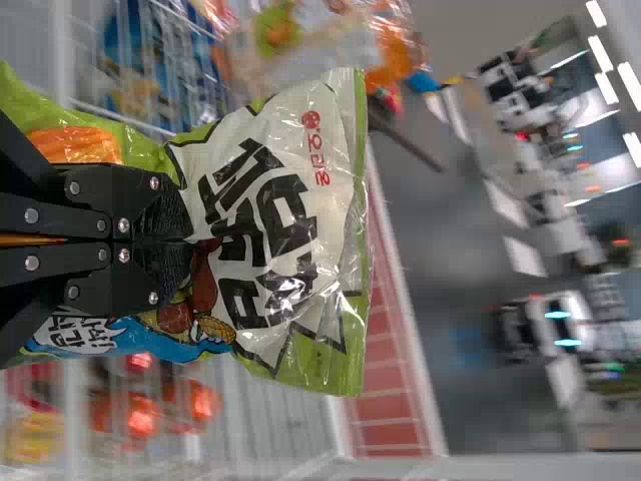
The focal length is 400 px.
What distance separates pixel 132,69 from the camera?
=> 50.0cm
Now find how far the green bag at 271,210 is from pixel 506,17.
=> 224.1cm
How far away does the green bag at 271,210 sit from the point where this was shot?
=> 18.0cm
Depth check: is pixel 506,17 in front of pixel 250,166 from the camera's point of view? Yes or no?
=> no
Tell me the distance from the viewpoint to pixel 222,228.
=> 18.3cm
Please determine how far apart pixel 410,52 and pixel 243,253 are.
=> 26.8cm
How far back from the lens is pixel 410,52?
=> 35.2cm
